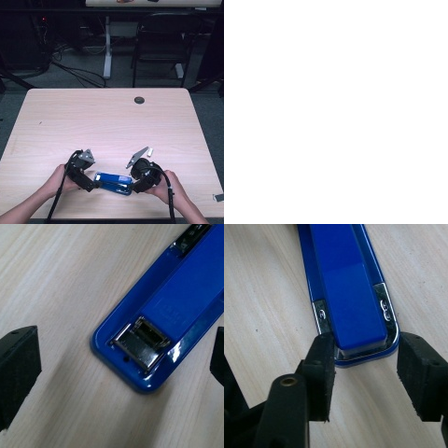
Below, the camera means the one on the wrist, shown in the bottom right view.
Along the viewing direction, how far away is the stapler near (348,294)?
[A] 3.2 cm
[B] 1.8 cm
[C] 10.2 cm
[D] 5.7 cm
[C]
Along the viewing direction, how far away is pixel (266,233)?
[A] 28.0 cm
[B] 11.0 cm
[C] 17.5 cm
[C]
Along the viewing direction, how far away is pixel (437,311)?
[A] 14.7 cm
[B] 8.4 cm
[A]
